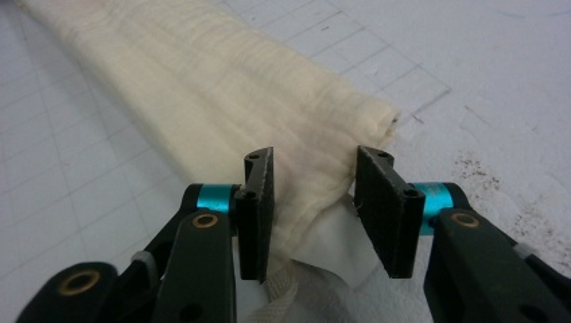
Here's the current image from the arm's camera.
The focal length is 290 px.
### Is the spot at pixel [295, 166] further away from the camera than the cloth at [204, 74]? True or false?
false

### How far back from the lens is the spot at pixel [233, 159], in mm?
114

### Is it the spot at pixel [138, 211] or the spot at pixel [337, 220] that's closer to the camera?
spot at pixel [337, 220]

